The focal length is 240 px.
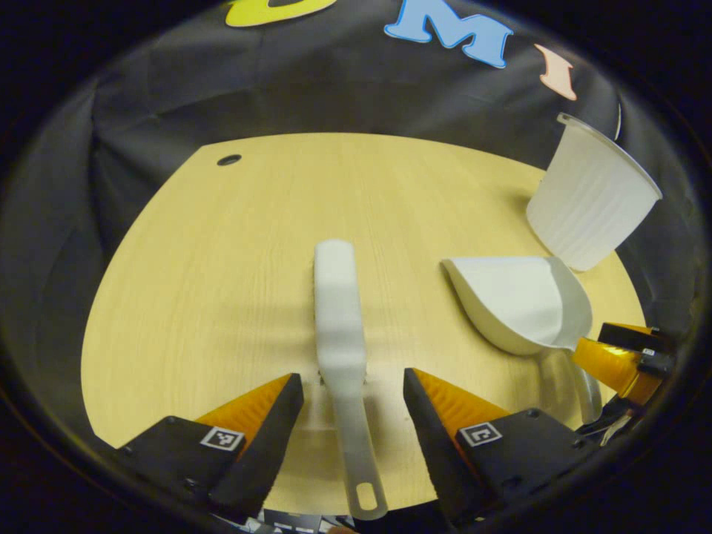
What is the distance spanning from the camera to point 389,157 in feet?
1.429

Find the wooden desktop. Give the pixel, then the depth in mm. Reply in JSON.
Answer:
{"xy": [223, 282], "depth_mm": 237}

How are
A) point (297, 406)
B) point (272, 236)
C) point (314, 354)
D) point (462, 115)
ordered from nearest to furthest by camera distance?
1. point (297, 406)
2. point (314, 354)
3. point (272, 236)
4. point (462, 115)

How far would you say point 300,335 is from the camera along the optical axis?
0.208 meters

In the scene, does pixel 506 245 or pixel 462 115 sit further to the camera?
pixel 462 115

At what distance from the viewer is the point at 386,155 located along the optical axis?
0.440m

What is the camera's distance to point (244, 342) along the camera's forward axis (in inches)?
7.79

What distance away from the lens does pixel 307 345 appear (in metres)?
0.203

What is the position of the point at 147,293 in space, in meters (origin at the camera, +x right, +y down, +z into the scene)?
(-0.267, 0.038, 0.212)

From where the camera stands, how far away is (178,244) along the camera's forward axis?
10.38 inches

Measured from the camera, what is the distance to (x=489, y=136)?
499 mm

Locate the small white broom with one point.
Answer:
(340, 348)

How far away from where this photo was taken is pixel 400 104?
42.3 centimetres

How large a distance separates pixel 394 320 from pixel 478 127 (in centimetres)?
63.4

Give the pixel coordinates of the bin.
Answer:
(587, 193)

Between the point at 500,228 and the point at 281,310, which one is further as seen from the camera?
the point at 500,228

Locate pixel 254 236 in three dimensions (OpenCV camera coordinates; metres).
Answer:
(-0.131, -0.044, 0.280)

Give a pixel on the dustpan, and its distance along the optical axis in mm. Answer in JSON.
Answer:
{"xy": [520, 301], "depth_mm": 238}

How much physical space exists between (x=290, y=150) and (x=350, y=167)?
151 mm

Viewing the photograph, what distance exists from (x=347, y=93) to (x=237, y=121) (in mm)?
269

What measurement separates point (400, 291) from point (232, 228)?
0.781 ft
